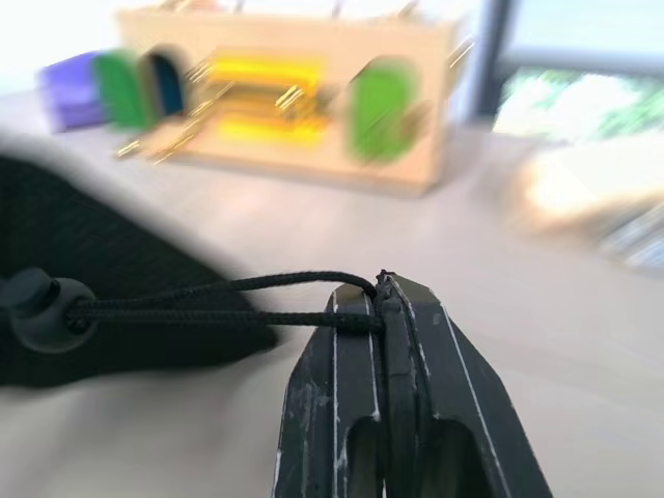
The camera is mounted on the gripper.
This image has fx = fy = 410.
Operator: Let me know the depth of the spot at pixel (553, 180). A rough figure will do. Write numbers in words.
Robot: Twenty-nine centimetres
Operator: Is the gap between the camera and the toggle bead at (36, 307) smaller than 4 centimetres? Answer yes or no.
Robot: No
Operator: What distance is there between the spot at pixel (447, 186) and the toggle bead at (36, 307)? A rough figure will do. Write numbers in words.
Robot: Thirty-two centimetres
